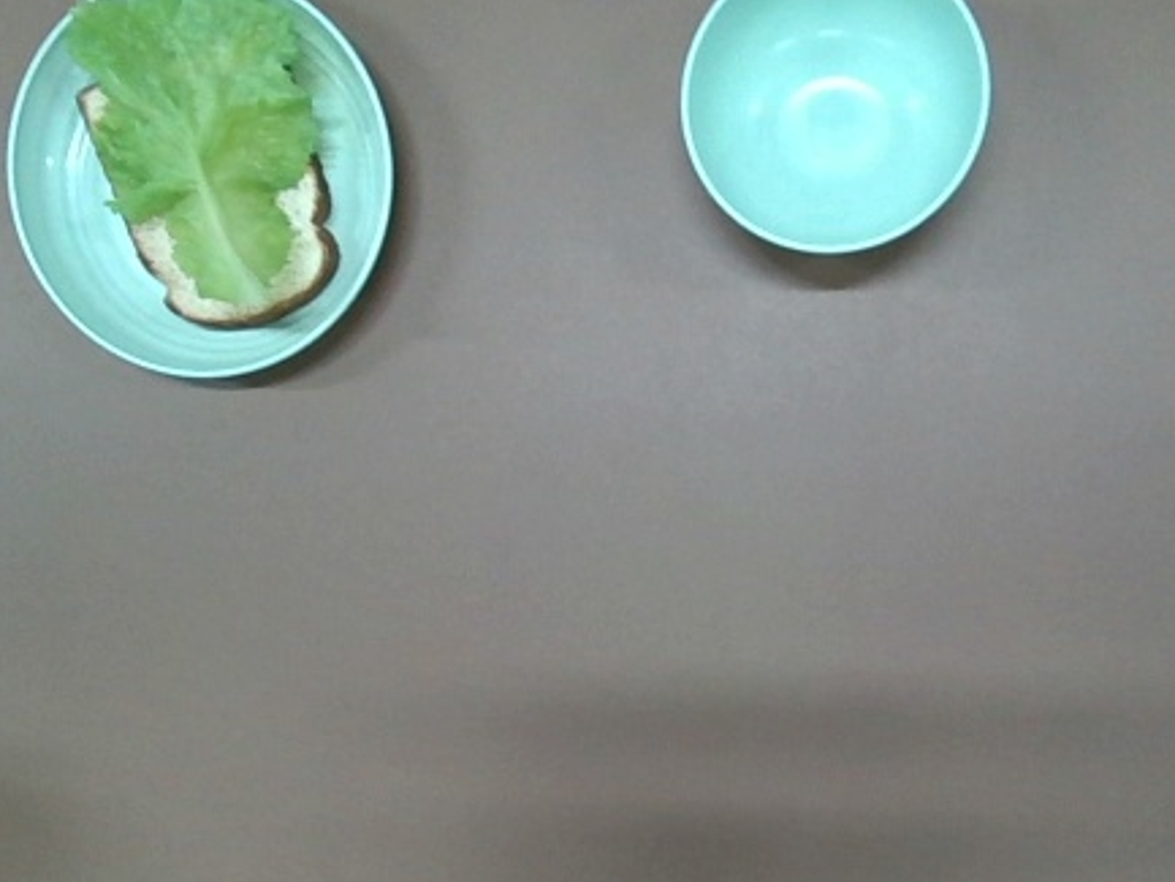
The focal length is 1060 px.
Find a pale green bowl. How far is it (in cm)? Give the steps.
Pixel: (834, 88)
Edges: (682, 96), (989, 96)
Apparent size = 989 - 682 = 307 px
Physical size ≈ 13.6 cm
Depth = focal length * physical size / apparent size = 1060 * 13.6 / 307 = 47.0 cm
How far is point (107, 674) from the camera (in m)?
0.57
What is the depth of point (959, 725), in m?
0.54
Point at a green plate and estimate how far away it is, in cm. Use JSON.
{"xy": [74, 237], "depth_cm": 53.5}
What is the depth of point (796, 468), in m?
0.53
